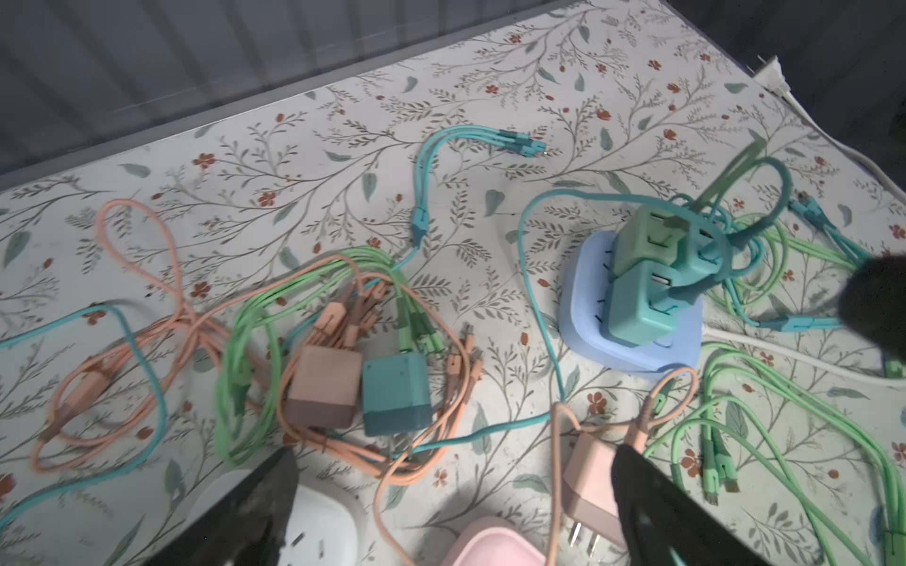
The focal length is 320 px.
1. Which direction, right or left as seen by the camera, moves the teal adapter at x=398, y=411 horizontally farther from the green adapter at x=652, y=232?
left
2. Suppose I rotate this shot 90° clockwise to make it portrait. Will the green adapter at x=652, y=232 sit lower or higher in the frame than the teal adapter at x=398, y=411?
lower
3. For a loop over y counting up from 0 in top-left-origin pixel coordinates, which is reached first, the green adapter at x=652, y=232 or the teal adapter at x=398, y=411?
the green adapter
